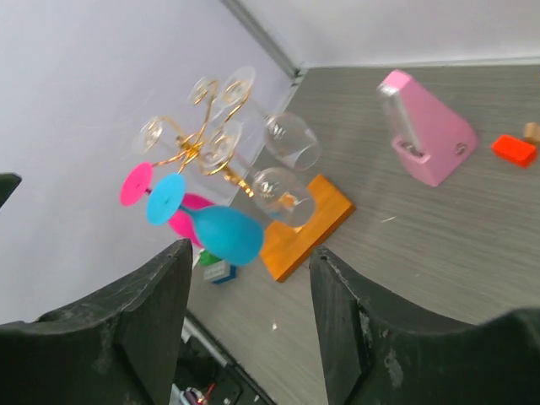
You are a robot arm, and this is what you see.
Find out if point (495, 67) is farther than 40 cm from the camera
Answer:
yes
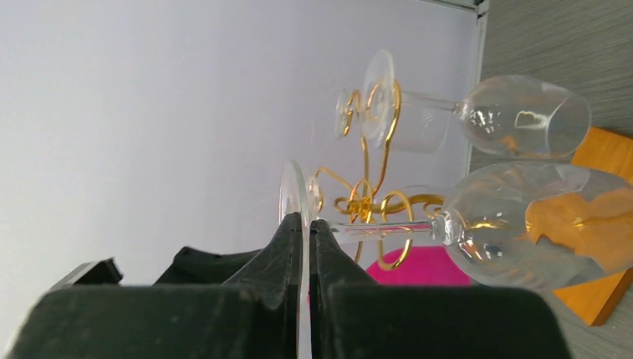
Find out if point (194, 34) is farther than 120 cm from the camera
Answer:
no
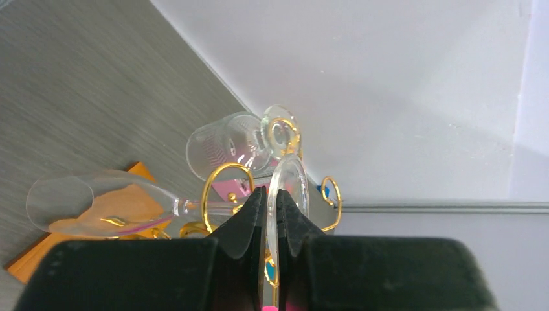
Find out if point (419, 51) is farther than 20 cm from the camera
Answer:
yes
